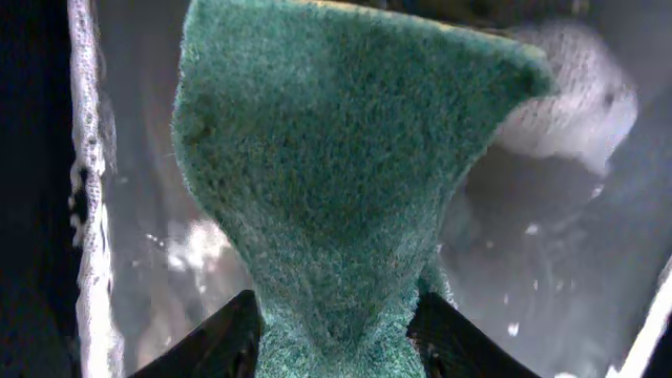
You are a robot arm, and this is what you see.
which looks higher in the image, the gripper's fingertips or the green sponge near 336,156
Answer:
The green sponge near 336,156
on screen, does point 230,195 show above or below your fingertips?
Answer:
Above
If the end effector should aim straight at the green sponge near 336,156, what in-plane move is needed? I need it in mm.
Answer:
Right by 0 millimeters, up by 44 millimeters
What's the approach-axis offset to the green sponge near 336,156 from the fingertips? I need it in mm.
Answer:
5 millimeters
